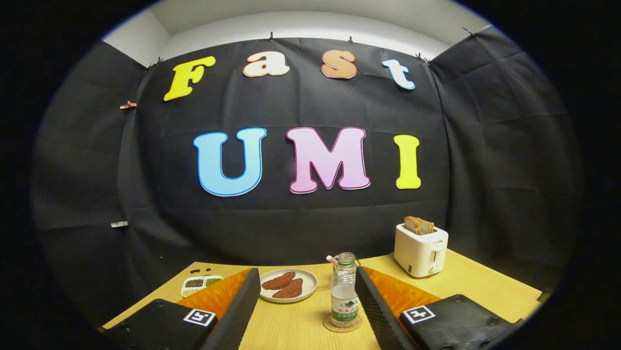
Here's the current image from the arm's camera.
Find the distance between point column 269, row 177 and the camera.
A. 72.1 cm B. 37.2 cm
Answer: A. 72.1 cm
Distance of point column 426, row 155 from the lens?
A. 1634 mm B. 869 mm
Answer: B. 869 mm
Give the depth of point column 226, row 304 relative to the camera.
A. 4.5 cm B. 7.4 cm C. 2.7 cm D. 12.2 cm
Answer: B. 7.4 cm
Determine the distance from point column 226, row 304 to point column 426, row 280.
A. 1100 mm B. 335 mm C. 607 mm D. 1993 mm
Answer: C. 607 mm
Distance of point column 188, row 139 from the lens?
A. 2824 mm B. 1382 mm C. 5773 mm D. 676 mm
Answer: D. 676 mm
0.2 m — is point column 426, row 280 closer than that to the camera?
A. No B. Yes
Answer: A. No
